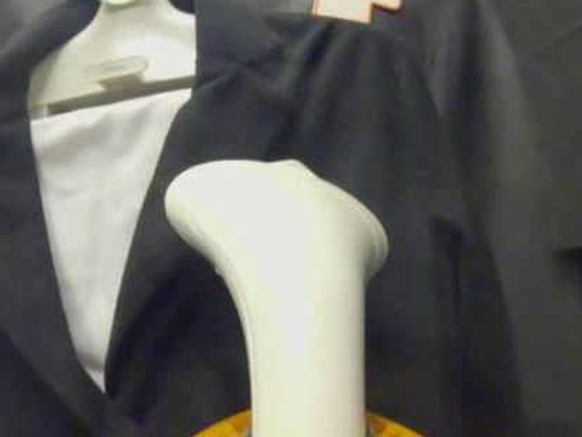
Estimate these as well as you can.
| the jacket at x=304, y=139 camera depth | 24.1 cm |
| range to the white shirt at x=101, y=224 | 24.0 cm |
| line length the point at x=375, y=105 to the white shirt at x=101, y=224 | 17.3 cm |
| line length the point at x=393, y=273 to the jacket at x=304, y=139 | 9.3 cm |
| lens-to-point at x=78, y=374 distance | 19.3 cm |
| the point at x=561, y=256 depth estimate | 67.0 cm |
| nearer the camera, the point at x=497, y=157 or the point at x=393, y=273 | the point at x=393, y=273 |
